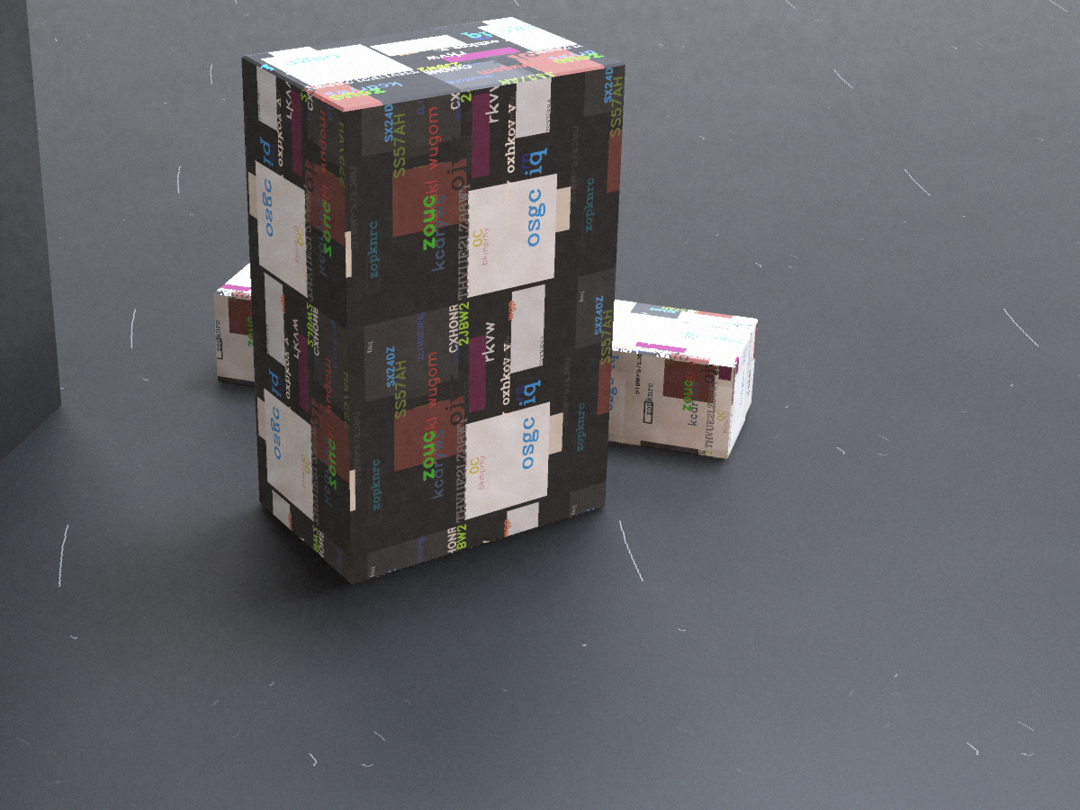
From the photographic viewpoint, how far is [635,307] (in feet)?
2.482

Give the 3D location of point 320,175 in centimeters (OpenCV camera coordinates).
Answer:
(-6.6, -6.9, 59.1)

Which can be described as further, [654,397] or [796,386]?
[796,386]

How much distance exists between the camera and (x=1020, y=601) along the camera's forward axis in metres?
0.641

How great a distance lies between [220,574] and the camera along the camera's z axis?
25.32 inches

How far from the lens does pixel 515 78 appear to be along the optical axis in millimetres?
602

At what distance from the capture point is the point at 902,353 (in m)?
0.820

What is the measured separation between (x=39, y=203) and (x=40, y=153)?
1.059 ft

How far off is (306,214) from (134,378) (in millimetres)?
200

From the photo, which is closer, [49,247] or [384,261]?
[384,261]

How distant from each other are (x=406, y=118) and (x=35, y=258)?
0.200m

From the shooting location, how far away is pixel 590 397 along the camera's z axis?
2.190 feet

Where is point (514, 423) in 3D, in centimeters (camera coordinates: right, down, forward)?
(-0.9, 0.6, 65.2)

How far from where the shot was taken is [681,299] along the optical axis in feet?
2.843

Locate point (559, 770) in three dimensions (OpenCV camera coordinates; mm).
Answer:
(5, 103, 551)

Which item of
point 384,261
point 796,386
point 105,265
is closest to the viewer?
point 384,261

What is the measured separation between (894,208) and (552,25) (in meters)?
0.377

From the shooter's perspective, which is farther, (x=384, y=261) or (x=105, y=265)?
(x=105, y=265)

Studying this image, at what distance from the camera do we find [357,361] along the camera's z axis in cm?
60.6

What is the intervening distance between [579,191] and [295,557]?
0.504 ft

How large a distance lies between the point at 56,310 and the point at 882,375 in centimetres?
34.8

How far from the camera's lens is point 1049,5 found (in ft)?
4.481

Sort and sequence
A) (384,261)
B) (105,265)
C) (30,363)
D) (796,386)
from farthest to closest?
1. (105,265)
2. (796,386)
3. (30,363)
4. (384,261)
